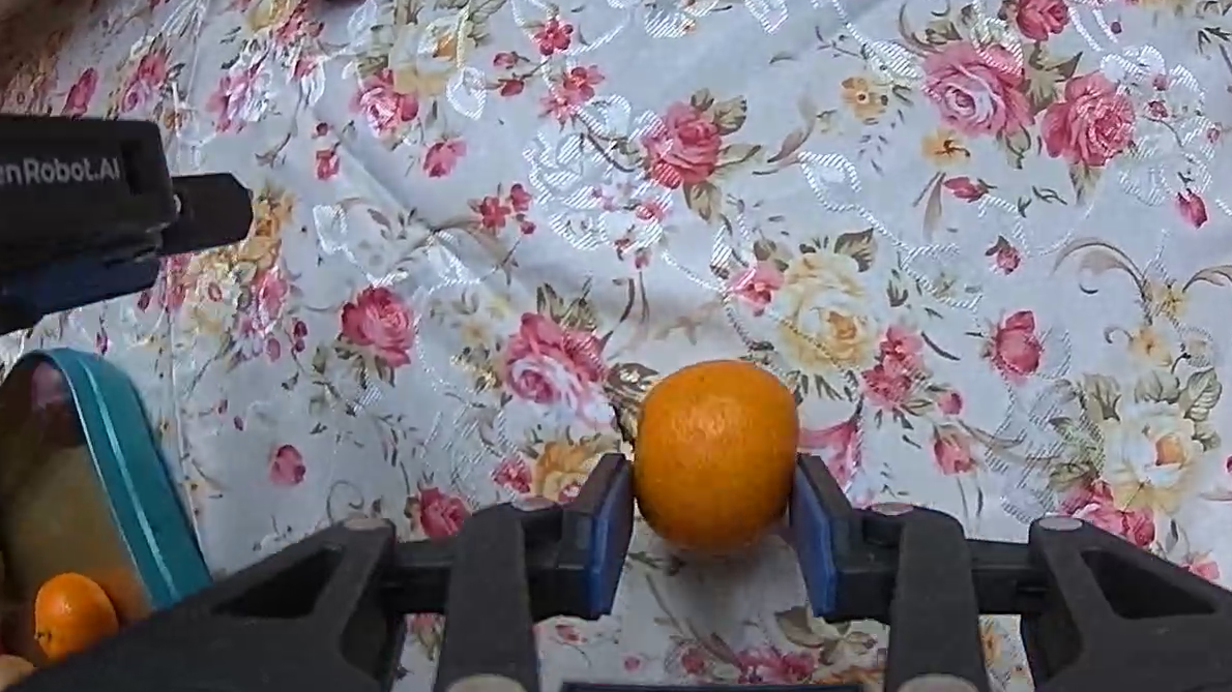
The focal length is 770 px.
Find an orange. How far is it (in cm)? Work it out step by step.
Pixel: (715, 446)
Edges: (697, 550), (731, 360)
Span in the image = sqrt((731 - 697)**2 + (550 - 360)**2) = 193 px
Real span ~ 3.7 cm
Depth = focal length * real span / span in the image = 770 * 3.7 / 193 = 14.8 cm
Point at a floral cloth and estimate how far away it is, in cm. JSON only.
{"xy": [1003, 30], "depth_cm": 19.7}
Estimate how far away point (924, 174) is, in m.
0.195
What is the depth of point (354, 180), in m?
0.222
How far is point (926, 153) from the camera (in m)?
0.196
